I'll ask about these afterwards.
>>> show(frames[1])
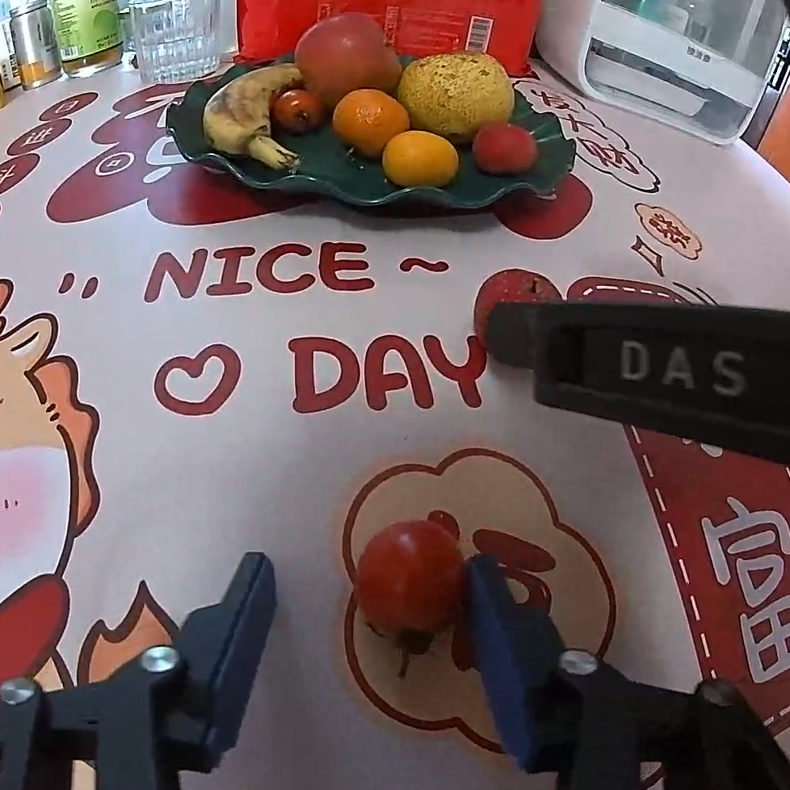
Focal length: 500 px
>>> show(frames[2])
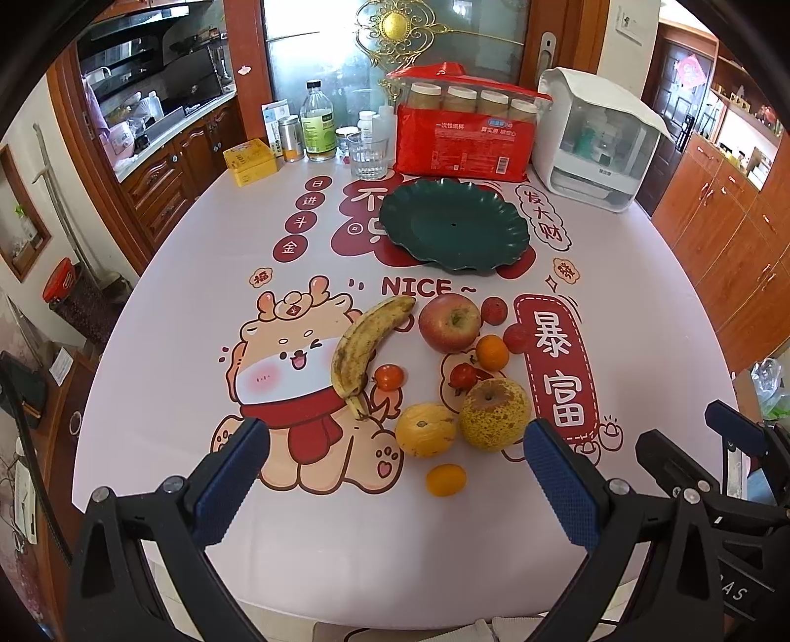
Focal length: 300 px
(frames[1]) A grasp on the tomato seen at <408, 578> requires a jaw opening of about 2.5 cm.
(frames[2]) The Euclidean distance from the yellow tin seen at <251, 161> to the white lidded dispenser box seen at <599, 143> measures 73.3 cm.
